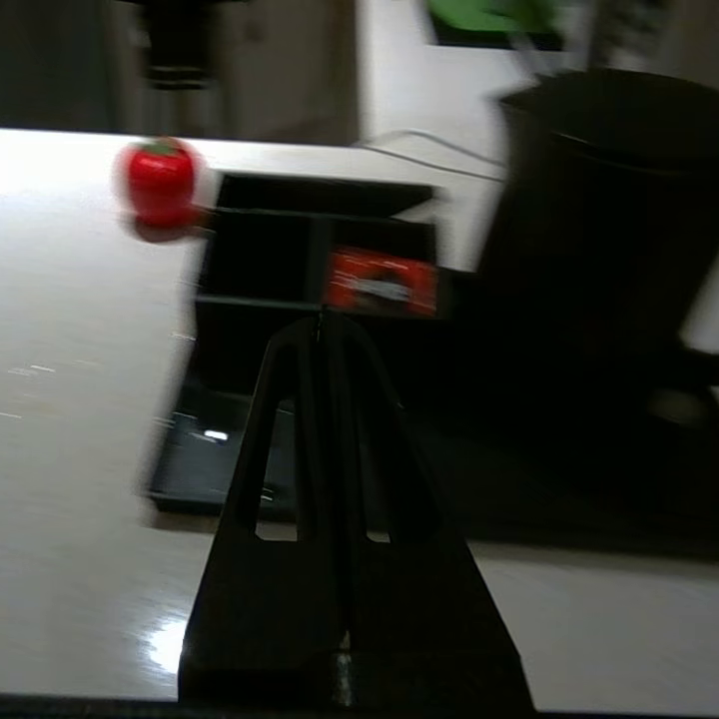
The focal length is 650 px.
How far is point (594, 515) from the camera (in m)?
0.341
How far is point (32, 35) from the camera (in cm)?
167.5
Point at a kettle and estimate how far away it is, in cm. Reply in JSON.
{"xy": [647, 156], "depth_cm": 27.5}
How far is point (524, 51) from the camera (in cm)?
90.4
